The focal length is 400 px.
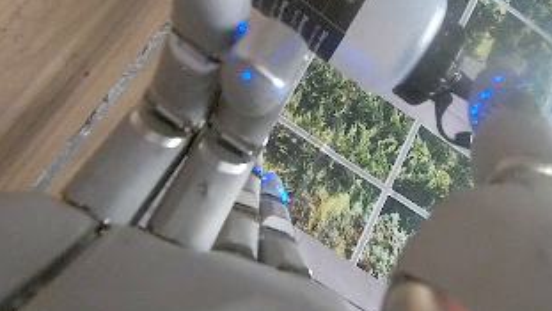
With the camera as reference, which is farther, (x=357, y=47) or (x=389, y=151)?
(x=389, y=151)

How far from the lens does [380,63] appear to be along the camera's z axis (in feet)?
0.607

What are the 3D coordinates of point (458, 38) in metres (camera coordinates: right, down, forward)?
(0.089, -0.052, 0.184)

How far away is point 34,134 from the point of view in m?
0.231

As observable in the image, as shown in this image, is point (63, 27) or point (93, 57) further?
point (93, 57)

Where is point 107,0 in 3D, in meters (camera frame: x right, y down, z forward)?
(-0.087, -0.075, 0.218)

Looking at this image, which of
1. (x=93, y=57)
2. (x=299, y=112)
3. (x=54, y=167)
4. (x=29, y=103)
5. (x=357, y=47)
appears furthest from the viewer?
(x=299, y=112)

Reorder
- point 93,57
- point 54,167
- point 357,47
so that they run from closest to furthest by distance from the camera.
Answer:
1. point 357,47
2. point 93,57
3. point 54,167

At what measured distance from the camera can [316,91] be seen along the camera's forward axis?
0.602 metres

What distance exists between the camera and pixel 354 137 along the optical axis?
0.596 m

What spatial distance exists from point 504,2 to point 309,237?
0.525 meters

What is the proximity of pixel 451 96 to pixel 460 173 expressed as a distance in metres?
0.460

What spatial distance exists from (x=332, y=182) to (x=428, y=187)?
6.10 inches

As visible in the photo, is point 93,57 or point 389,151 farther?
point 389,151

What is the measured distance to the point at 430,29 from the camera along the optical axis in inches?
6.94

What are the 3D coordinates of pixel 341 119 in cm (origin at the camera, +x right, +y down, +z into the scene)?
(10.3, -5.0, 59.8)

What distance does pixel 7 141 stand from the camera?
0.699ft

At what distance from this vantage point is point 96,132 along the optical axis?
0.302 metres

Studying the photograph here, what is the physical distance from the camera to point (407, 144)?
1.986 ft

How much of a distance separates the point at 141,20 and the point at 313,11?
13.2 cm

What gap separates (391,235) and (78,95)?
0.459 meters

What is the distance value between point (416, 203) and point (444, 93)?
425mm

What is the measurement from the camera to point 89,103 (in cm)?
26.6
